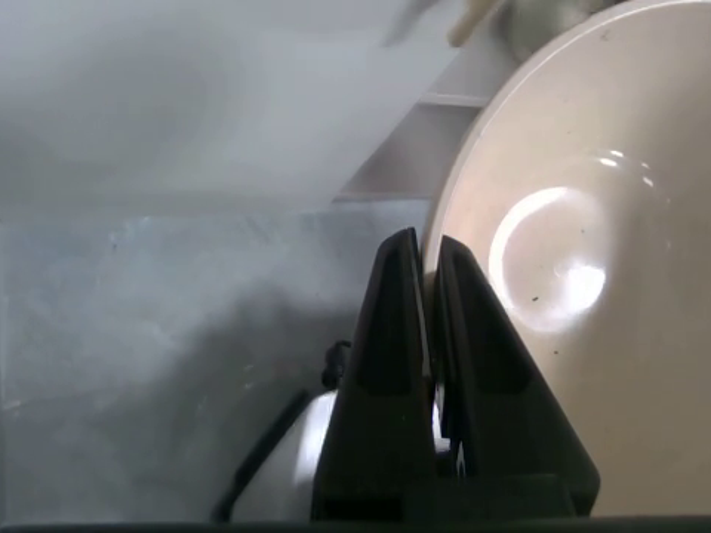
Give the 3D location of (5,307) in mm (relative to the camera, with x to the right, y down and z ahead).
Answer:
(-457, 54, 661)

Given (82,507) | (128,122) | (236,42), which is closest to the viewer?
(236,42)

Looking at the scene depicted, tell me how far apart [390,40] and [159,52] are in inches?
5.51

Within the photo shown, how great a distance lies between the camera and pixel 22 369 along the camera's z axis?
0.66 meters

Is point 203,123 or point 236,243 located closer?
point 203,123

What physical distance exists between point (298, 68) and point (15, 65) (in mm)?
165

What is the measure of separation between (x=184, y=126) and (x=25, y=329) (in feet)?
1.46

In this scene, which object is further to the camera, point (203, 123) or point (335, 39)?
point (203, 123)

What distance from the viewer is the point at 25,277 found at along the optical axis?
0.68 m

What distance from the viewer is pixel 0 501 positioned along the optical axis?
62.3 centimetres

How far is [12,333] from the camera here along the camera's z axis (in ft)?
2.17

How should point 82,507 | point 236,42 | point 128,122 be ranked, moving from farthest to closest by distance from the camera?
point 82,507 > point 128,122 > point 236,42

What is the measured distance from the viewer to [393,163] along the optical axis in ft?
2.54

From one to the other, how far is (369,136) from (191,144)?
6.39 inches

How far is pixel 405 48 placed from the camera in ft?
1.04

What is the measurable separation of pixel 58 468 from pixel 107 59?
0.58 meters

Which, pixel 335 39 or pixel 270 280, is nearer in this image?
pixel 335 39

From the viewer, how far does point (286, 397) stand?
0.77 metres

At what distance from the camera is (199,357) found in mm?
736

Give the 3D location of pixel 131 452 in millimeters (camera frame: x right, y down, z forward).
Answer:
(-310, 259, 688)

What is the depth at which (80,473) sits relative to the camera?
0.67 m

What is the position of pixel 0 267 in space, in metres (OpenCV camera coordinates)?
(-0.465, 0.001, 0.665)

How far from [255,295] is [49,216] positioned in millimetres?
295
